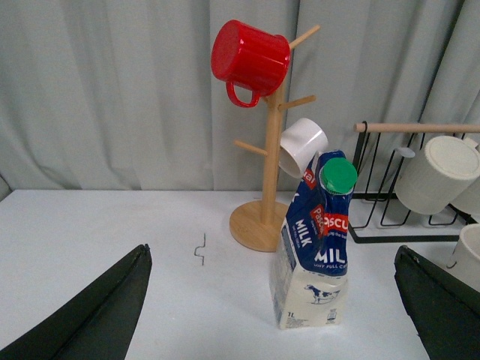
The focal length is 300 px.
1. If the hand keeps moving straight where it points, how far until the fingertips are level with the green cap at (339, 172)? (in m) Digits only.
0.150
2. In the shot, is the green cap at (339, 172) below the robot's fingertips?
no
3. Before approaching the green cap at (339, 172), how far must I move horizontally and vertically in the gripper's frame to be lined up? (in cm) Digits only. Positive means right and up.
[7.7, -5.0]
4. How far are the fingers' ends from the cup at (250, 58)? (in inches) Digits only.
10.5
